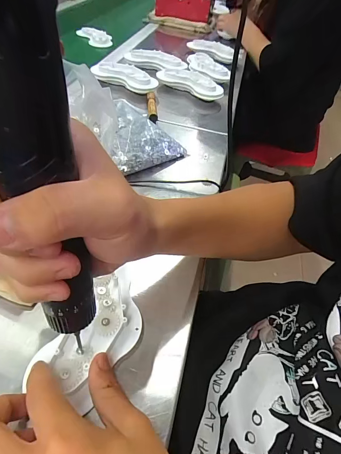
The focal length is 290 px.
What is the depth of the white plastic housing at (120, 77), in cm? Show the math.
Opposite edges: (92, 66), (156, 88)
Real span across the line of sight ≈ 14.4 cm
Span in the image = √((156 − 92)² + (88 − 66)²) = 68 px
Distance = focal length × real span ÷ span in the image = 290 × 14.4 ÷ 68 = 61.4 cm
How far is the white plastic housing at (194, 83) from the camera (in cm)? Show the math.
Opposite edges: (158, 71), (223, 96)
Real span across the line of sight ≈ 14.9 cm
Span in the image = √((223 − 158)² + (96 − 71)²) = 70 px
Distance = focal length × real span ÷ span in the image = 290 × 14.9 ÷ 70 = 61.7 cm
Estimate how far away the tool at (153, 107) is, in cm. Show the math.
Opposite edges: (151, 92), (154, 123)
Real span across the line of sight ≈ 6.0 cm
Span in the image = √((154 − 151)² + (123 − 92)²) = 31 px
Distance = focal length × real span ÷ span in the image = 290 × 6.0 ÷ 31 = 56.1 cm
